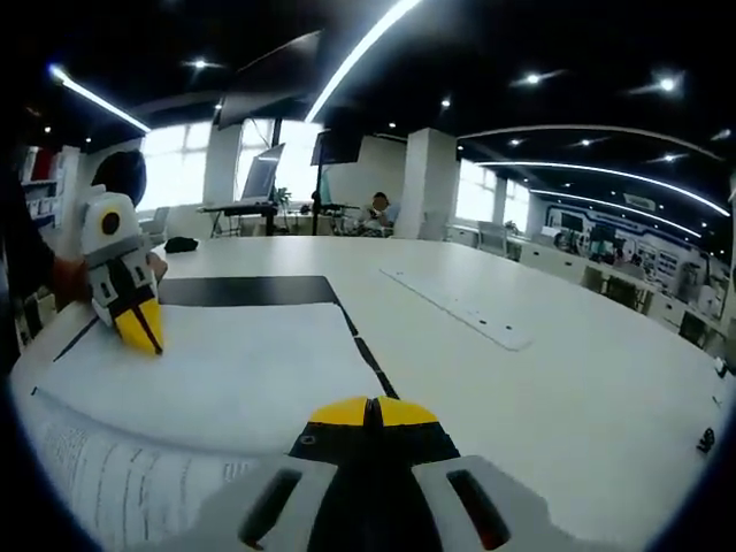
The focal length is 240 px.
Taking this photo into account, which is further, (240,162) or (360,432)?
(240,162)

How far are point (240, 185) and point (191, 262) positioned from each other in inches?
170.40

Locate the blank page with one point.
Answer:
[219, 368]

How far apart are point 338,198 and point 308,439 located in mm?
4733

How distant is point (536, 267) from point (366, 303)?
94.85 inches

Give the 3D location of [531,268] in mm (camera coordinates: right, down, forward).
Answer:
(545, -54, 707)

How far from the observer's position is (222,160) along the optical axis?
3.444m

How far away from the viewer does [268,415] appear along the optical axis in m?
0.112

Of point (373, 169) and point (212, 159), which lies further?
point (373, 169)

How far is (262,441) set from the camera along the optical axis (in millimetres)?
95

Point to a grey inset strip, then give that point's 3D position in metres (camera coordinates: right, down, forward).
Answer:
(460, 305), at (0.119, 0.029, 0.316)

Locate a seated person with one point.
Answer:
(374, 211)

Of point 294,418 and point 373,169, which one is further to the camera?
point 373,169

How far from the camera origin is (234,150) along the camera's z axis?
3478 millimetres

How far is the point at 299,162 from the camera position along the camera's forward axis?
12.977 ft

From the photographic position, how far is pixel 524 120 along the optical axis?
266.6cm

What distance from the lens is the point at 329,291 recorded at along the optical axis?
1.043 feet

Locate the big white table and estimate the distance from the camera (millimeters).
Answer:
[552,380], 159 millimeters

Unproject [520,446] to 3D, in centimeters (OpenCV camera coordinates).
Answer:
(8.6, 9.5, 9.9)

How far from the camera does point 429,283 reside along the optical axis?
40.1 centimetres

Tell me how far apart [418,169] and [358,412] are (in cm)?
464.3
